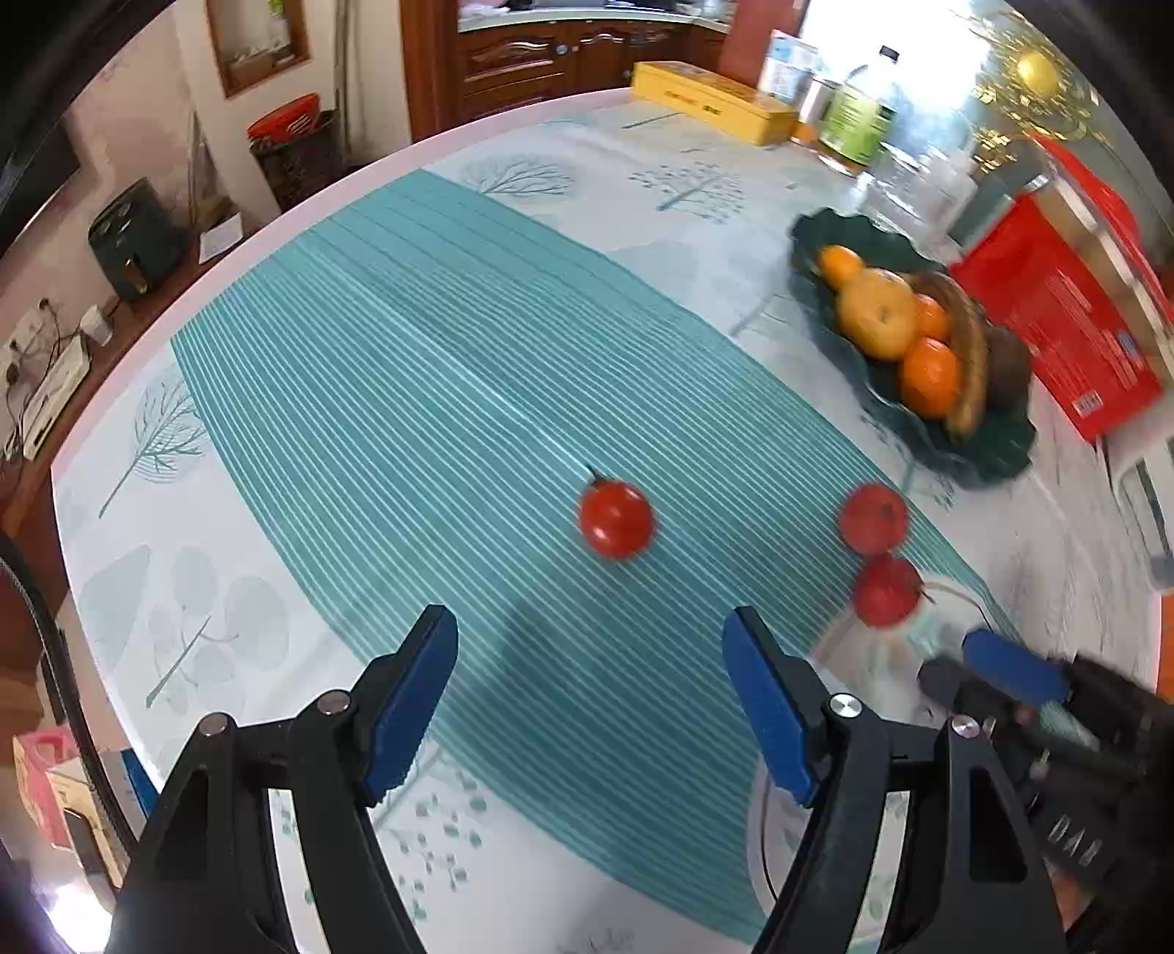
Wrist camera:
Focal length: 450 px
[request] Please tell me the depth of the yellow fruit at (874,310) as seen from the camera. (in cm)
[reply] 19.5
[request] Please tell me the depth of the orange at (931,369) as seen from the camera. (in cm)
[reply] 18.8
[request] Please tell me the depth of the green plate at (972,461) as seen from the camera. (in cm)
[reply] 18.2
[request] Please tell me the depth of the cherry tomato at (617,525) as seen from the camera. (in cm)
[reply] 15.6
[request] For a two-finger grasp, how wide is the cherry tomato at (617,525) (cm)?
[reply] 2.7
